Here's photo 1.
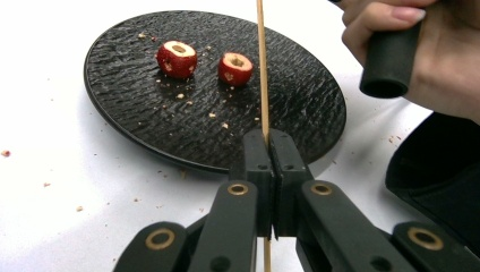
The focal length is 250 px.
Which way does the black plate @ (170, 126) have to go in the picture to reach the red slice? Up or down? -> up
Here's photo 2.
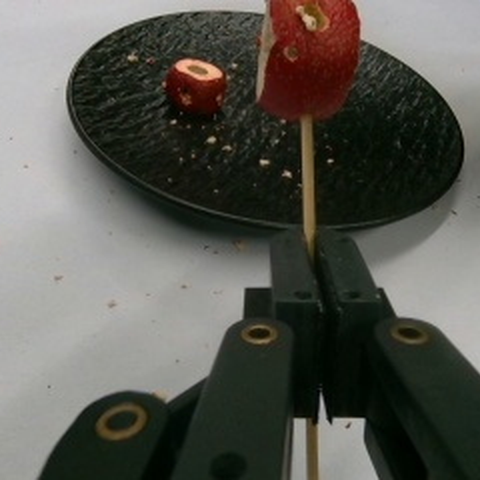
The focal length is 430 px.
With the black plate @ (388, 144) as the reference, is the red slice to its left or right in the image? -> left
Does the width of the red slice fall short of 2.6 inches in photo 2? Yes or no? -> yes
